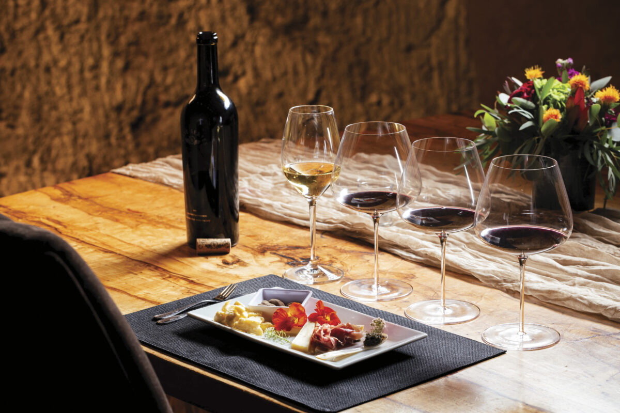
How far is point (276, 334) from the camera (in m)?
2.448
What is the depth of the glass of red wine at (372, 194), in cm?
258.1
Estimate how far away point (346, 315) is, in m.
2.431
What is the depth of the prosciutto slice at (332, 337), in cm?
241.5
